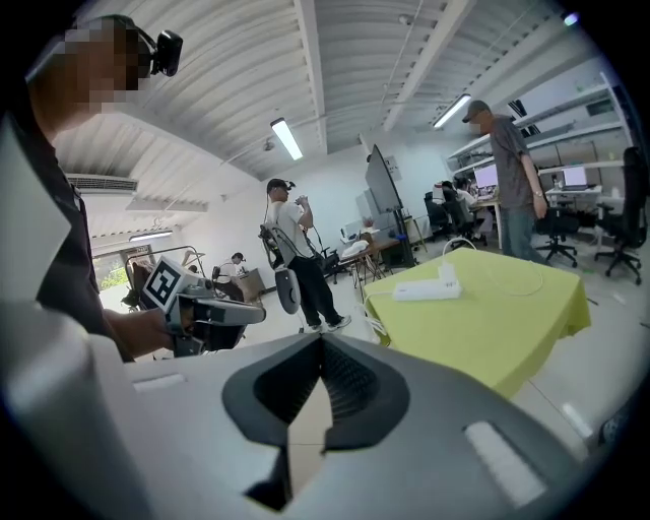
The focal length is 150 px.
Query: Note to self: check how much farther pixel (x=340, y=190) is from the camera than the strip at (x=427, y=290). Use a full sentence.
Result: The distance from the camera to pixel (x=340, y=190) minus the distance to the strip at (x=427, y=290) comes out to 2.90 m.
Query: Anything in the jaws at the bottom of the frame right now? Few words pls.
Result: Nothing, jaws are empty
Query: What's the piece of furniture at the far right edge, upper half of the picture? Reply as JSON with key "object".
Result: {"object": "black office chair"}
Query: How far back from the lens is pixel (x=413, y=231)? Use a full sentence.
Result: The camera is separated from pixel (x=413, y=231) by 3.07 m.
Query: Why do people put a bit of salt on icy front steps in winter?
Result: Salt lowers the freezing point of water, so the ice melts and the steps get less slippery.
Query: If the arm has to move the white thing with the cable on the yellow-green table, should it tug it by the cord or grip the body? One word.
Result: Body
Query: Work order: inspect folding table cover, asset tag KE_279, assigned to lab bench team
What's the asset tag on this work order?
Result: The asset tag is KE_279.
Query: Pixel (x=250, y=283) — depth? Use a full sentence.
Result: Pixel (x=250, y=283) lies at roughly 3.64 m from the camera.
